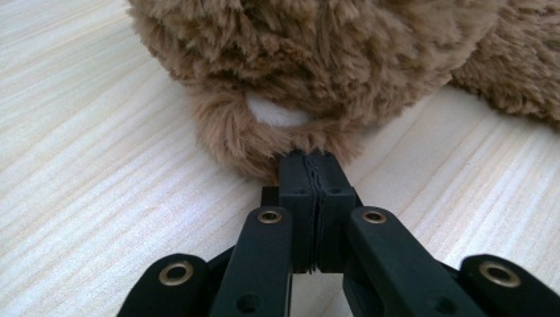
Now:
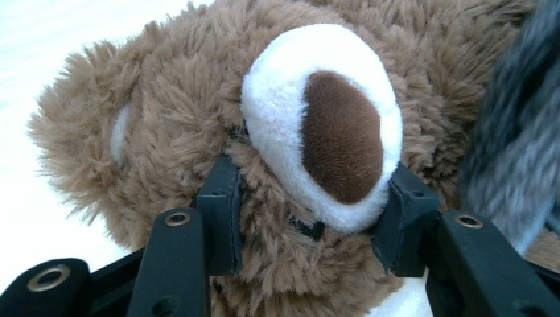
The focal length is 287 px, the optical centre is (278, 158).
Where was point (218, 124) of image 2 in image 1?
out of view
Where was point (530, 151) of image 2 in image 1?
moved
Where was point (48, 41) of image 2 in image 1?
out of view
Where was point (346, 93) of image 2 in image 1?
out of view
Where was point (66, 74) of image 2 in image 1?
out of view
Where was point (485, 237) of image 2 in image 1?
on the gripper
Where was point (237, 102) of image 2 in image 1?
out of view
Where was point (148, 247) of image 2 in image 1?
on the gripper
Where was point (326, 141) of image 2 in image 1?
out of view
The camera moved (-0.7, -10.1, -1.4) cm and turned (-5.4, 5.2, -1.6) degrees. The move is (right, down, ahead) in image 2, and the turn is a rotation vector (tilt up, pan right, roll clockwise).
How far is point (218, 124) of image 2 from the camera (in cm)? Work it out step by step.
In image 1: out of view, so can't triangulate
Depth ≈ 10.4 cm
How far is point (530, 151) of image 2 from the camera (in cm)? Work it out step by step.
In image 1: it moved, so can't triangulate
Depth ≈ 10.4 cm
